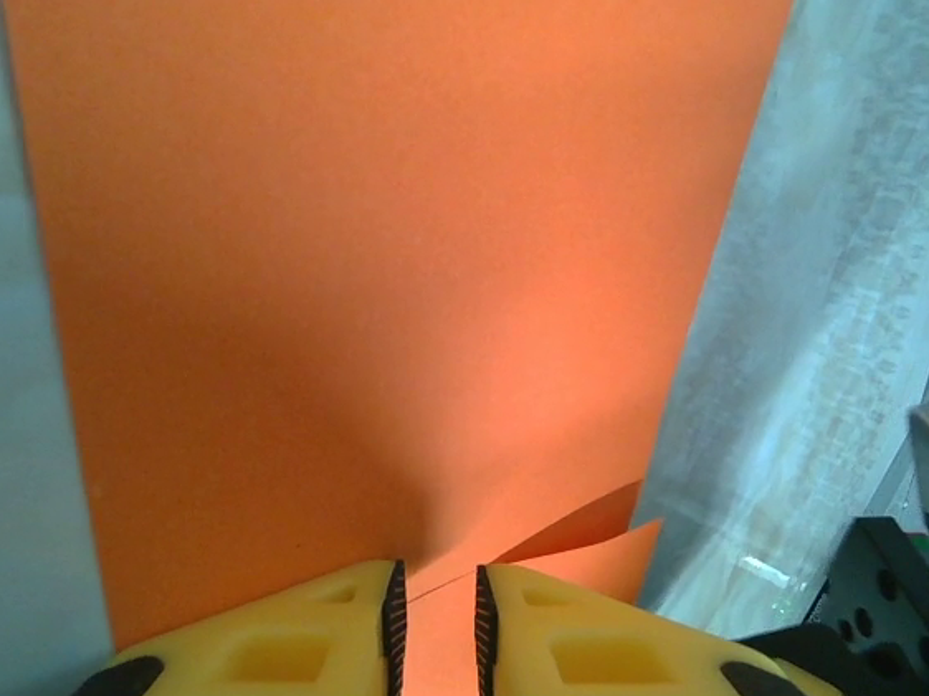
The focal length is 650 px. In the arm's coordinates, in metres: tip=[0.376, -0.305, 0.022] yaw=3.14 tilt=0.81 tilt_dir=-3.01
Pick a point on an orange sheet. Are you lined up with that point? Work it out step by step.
Orange sheet: at (382, 210)
Spot straight below the gripper: (417, 577)
Error right in the image ≈ -0.006 m
Error up in the image ≈ 0.054 m
Image right, in the arm's axes = (cos(yaw), sin(yaw)) = (cos(3.14), sin(3.14)) = (-1.000, 0.002)
Image up, in the arm's axes = (-sin(yaw), cos(yaw)) = (-0.002, -1.000)
Move = error right · image right + error up · image up = -0.006 · (-1.000, 0.002) + 0.054 · (-0.002, -1.000) = (0.006, -0.054) m
Goal = tip + move = (0.376, -0.305) + (0.006, -0.054) = (0.382, -0.359) m
Distance to move = √(0.006² + (-0.054)²) = 0.054 m
Lined up (within 0.02 m)? 0.054 ≥ 0.02, so no
